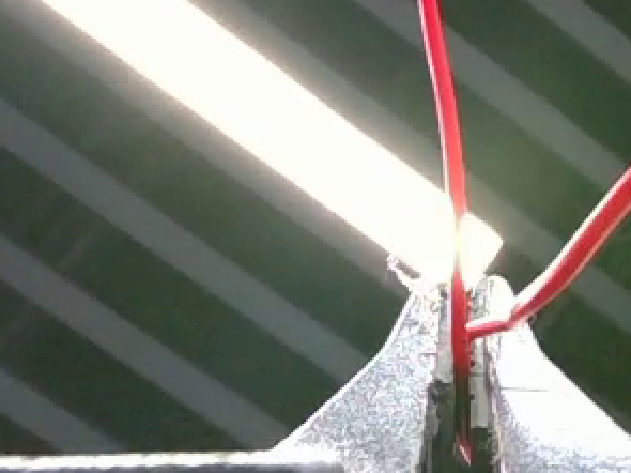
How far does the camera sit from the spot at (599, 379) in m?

1.40m.

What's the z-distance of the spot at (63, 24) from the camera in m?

1.39m.

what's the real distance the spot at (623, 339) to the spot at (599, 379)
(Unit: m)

0.07m.

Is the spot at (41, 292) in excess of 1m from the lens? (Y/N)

Y.

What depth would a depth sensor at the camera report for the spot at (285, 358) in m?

1.41m.

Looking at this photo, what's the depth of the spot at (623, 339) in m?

1.39m.

